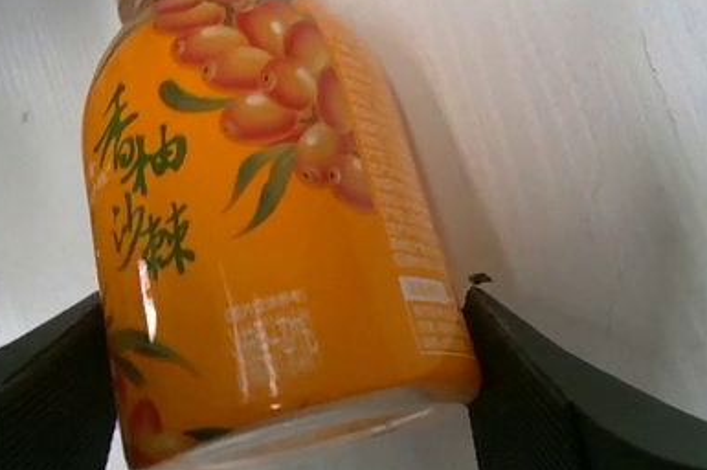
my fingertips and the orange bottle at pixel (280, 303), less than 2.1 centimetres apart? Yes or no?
no
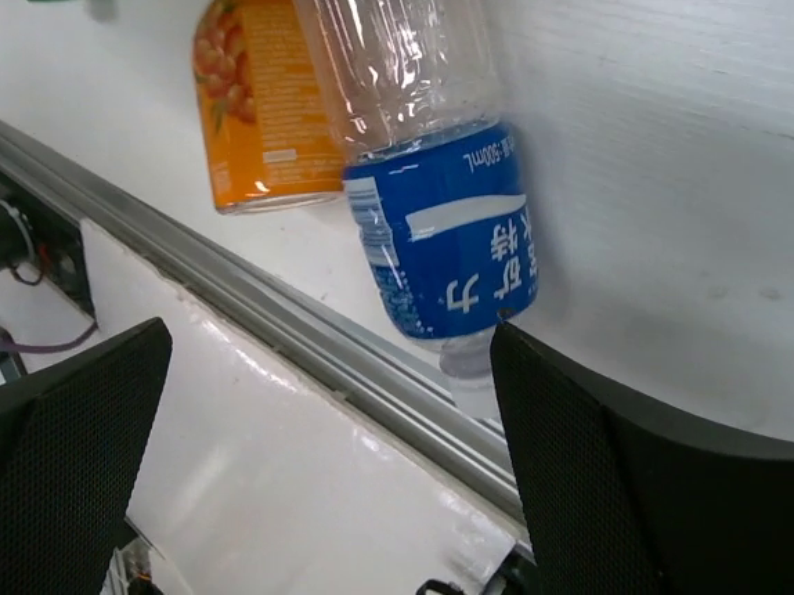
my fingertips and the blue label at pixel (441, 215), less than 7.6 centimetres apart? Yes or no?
yes
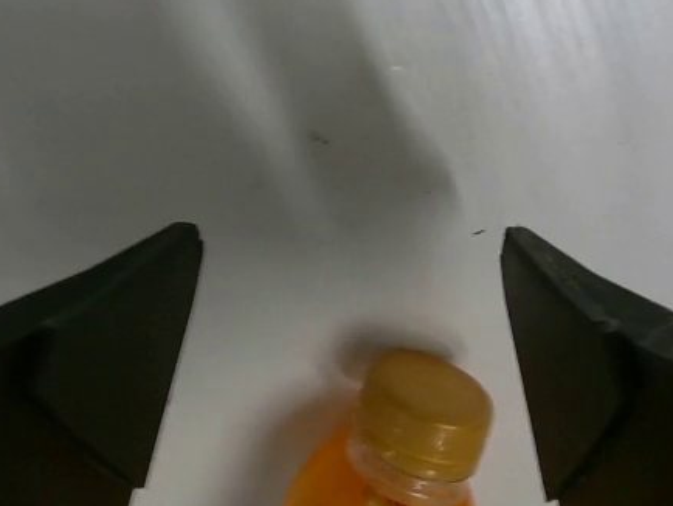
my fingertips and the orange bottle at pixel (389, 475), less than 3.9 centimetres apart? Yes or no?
no
